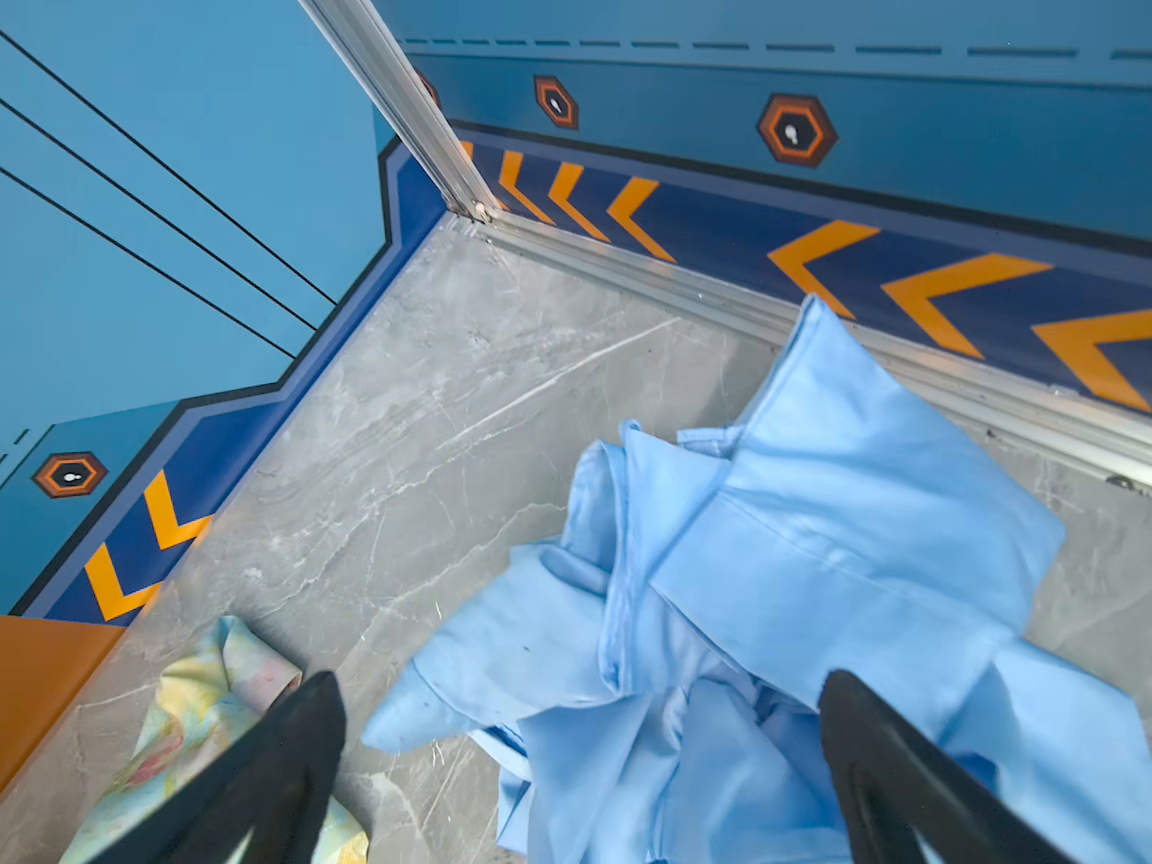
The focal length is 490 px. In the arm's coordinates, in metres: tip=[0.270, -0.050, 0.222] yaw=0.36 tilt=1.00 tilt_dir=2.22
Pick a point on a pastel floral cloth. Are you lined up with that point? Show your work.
Pastel floral cloth: at (204, 703)
Going straight down, the gripper lands at: (704, 686)
Error right in the picture ≈ -0.344 m
Error up in the picture ≈ -0.008 m
Picture right, in the arm's axes = (cos(yaw), sin(yaw)) = (cos(0.36), sin(0.36)) = (0.936, 0.352)
Picture up, in the arm's axes = (-sin(yaw), cos(yaw)) = (-0.352, 0.936)
Move = error right × picture right + error up × picture up = -0.344 × (0.936, 0.352) + (-0.008) × (-0.352, 0.936) = (-0.319, -0.129) m
New position = tip + move = (0.270, -0.050) + (-0.319, -0.129) = (-0.049, -0.179) m
Length of the move = √((-0.319)² + (-0.129)²) = 0.344 m
Lined up (within 0.02 m)? 0.344 ≥ 0.02, so no
